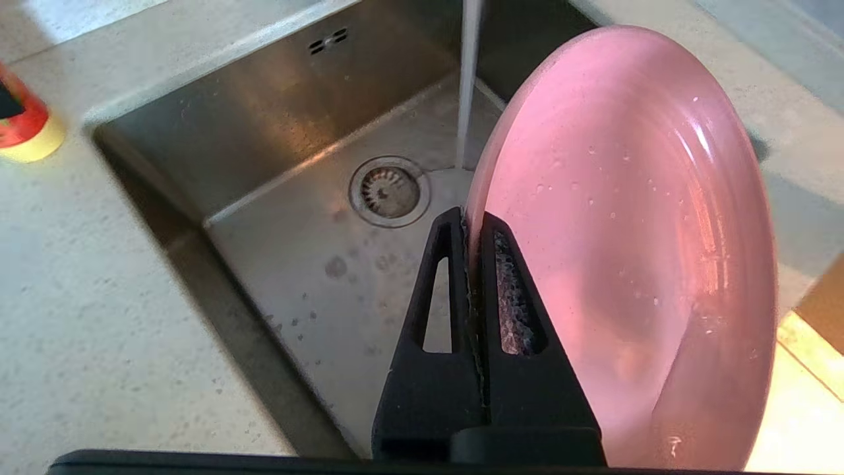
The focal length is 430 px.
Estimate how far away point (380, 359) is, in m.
0.51
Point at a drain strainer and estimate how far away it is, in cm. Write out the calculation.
Location: (388, 187)
Edges: (349, 191), (429, 191)
Apparent size = 429 - 349 = 80 px
Real size: about 11.1 cm
Depth = focal length * real size / apparent size = 430 * 11.1 / 80 = 59.7 cm
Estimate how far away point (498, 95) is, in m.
0.67
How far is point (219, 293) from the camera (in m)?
0.44
